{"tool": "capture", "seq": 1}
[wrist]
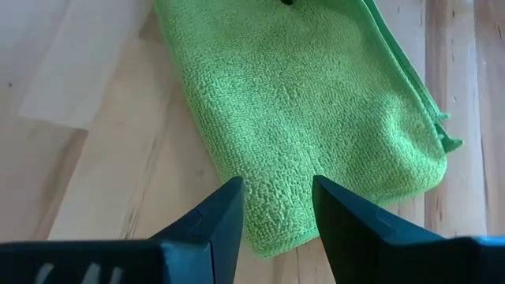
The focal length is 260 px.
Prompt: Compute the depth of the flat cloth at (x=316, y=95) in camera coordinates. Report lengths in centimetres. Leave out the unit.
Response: 17.1

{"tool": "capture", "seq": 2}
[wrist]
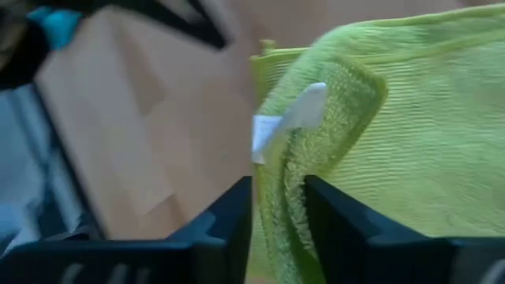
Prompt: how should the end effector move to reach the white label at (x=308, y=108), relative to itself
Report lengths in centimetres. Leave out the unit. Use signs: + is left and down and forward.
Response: -1.3, -3.1, +1.3

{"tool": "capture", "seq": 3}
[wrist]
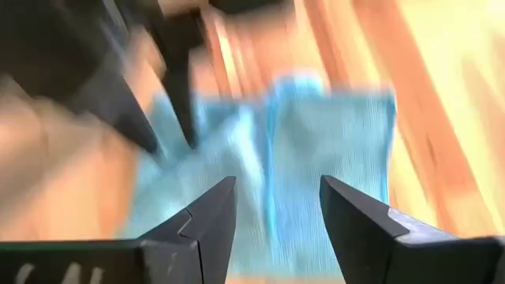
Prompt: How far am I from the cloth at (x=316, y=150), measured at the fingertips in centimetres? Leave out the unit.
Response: 11.7

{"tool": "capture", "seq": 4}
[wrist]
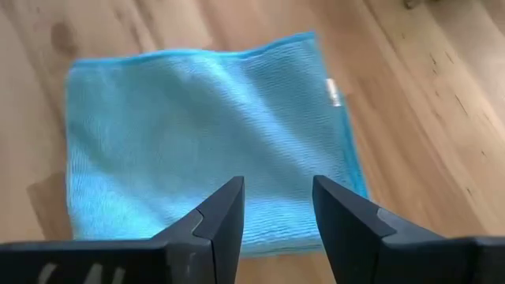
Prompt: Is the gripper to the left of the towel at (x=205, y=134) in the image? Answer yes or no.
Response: No

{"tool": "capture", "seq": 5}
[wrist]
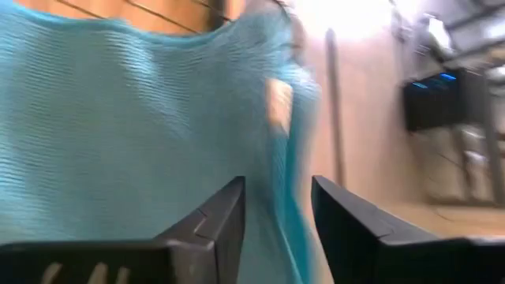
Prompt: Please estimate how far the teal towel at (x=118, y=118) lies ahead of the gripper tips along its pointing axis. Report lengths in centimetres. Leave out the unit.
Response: 4.0

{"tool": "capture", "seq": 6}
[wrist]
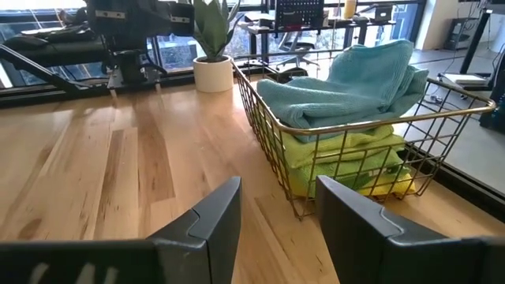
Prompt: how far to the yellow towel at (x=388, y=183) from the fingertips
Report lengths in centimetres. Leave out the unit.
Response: 22.0

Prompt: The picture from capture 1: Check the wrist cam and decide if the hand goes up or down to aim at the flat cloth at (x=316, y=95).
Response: up

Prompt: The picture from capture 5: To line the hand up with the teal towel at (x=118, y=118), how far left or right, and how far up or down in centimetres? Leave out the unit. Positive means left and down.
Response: +8.6, -1.9

